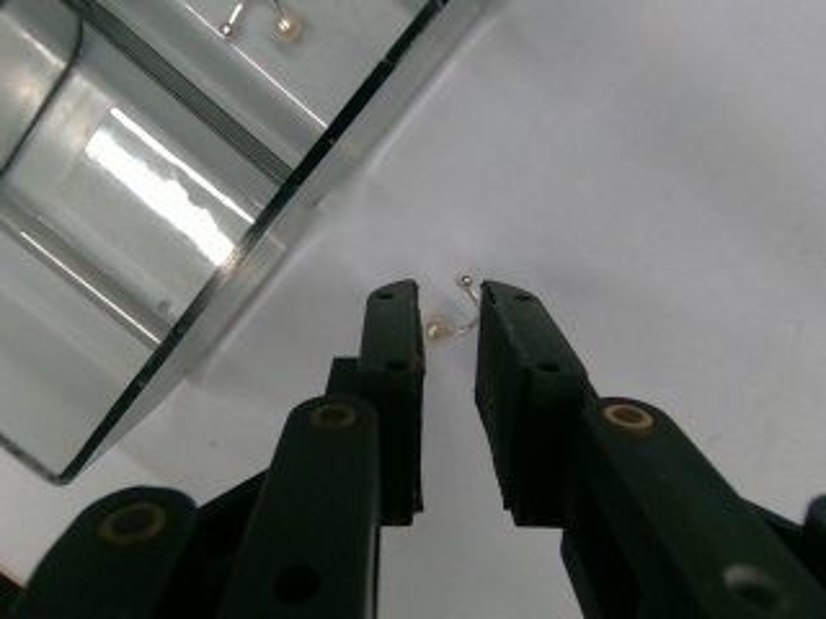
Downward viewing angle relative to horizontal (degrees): 77
